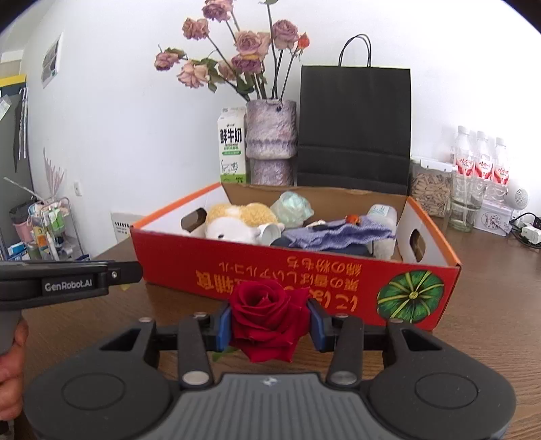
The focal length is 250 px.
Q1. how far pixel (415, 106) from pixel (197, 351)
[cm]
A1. 68.1

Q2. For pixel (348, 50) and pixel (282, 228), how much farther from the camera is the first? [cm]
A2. 11.5

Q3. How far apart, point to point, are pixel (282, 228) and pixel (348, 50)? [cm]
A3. 51.8

